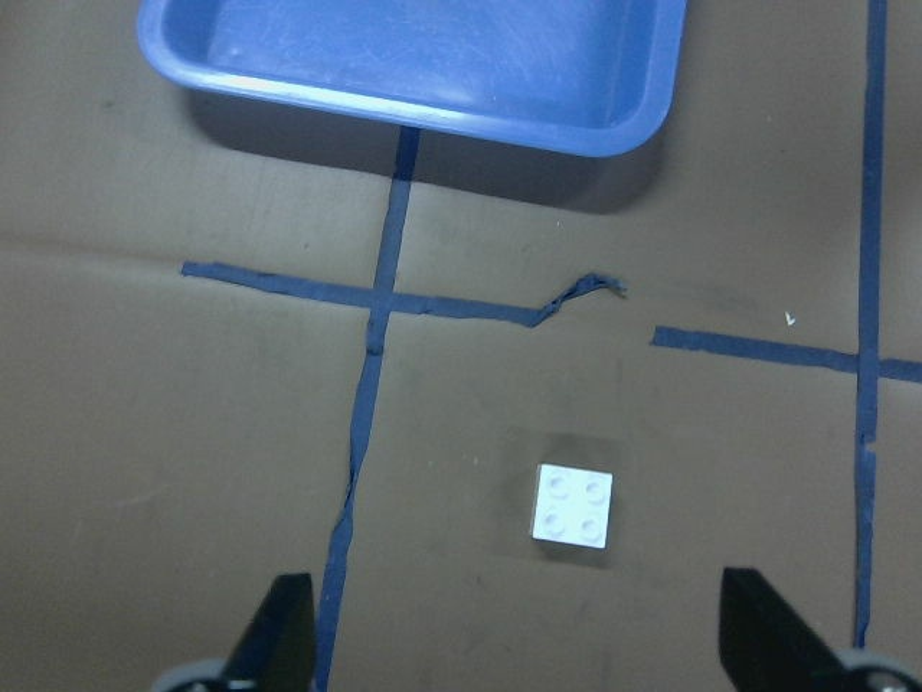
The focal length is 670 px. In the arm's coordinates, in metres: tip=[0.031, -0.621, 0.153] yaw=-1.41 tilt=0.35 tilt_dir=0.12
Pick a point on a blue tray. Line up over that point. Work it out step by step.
Blue tray: at (562, 75)
Spot straight below the gripper: (488, 550)
Error right in the image ≈ 0.046 m
Error up in the image ≈ 0.240 m
Image right, in the arm's axes = (cos(yaw), sin(yaw)) = (cos(-1.41), sin(-1.41)) = (0.160, -0.987)
Image up, in the arm's axes = (-sin(yaw), cos(yaw)) = (0.987, 0.160)
Move = error right × image right + error up × image up = 0.046 × (0.160, -0.987) + 0.240 × (0.987, 0.160) = (0.244, -0.007) m
Goal = tip + move = (0.031, -0.621) + (0.244, -0.007) = (0.275, -0.628) m
Length of the move = √(0.244² + (-0.007)²) = 0.244 m
Lined up before the move (within 0.02 m)? 0.244 ≥ 0.02, so no
